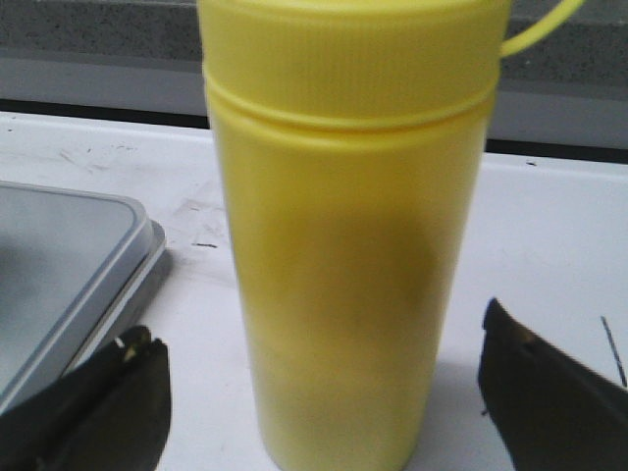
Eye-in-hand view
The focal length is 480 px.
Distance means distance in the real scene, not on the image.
(1) Give me the direct distance from point 533,194 to point 219,221.
Solution: ~20.2cm
(2) What is the depth value of point 420,223?
Solution: ~10.0cm
(3) How far are point 420,223 and point 223,427 from each other?
Solution: ~13.4cm
(4) Find the difference in distance from the camera, point 219,221 versus point 223,427.
Solution: ~10.4cm
